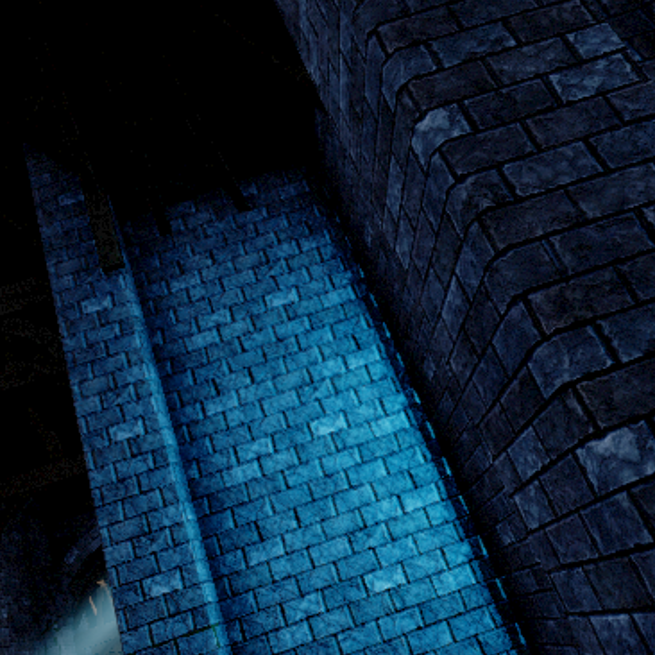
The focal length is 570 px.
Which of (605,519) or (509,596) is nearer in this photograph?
(605,519)

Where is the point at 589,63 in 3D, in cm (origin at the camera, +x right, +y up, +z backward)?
(114, 113, -277)

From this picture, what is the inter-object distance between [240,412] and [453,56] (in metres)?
3.83

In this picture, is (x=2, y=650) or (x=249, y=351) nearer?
(x=249, y=351)

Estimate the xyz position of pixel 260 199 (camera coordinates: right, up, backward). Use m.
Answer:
(-0.82, 1.45, -6.99)

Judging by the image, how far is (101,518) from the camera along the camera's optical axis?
4903 millimetres

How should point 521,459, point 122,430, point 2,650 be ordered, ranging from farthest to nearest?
point 2,650 > point 122,430 > point 521,459

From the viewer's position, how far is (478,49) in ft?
9.30

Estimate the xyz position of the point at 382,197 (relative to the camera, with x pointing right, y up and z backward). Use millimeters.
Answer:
(298, 715, -3450)

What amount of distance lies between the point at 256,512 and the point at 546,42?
417 cm

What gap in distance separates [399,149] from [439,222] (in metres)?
0.47

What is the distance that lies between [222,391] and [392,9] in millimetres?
3816

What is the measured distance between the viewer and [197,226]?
682 cm

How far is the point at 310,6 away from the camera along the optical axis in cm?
375

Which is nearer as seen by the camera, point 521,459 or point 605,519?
point 605,519

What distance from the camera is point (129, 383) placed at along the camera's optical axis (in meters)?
5.55

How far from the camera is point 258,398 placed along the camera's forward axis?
5766 millimetres

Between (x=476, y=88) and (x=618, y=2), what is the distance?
1669 mm

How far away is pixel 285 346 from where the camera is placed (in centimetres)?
605

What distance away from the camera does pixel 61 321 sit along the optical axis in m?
5.91

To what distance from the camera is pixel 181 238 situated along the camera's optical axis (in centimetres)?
674

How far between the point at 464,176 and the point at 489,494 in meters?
3.00

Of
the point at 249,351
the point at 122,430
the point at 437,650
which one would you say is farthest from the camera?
the point at 249,351
